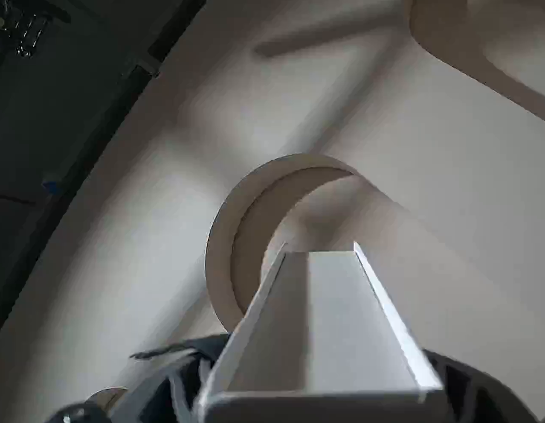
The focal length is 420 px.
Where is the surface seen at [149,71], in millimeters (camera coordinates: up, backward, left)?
(692, -2094, 618)

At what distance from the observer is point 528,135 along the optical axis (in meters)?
1.213

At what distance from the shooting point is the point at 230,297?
1807 millimetres

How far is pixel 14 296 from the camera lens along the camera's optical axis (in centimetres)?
237.0

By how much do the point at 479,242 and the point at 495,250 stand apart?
0.054 metres

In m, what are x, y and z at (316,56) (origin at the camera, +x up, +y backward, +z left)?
(0.623, -1.656, -0.166)

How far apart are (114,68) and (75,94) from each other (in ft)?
1.368

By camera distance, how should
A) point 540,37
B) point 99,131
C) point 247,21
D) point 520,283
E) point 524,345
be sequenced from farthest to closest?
point 99,131 → point 247,21 → point 540,37 → point 524,345 → point 520,283

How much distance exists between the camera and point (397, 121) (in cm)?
143.8

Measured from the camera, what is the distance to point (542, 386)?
1.206 metres

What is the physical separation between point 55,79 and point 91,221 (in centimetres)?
206.6

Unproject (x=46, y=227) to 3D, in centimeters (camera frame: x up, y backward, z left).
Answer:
(-8.2, -229.7, 124.3)

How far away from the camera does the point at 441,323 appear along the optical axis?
55.42 inches

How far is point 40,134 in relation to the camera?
12.221ft

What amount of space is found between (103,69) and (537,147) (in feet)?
11.960

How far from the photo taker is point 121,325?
189.7 cm

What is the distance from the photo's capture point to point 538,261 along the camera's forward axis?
1.138 m

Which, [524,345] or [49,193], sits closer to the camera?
[524,345]

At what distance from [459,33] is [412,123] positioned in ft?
1.692

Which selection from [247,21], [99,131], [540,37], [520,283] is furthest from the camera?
[99,131]

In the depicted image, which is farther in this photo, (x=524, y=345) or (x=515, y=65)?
(x=515, y=65)

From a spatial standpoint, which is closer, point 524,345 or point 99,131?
point 524,345

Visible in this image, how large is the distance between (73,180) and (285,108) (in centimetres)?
125.6
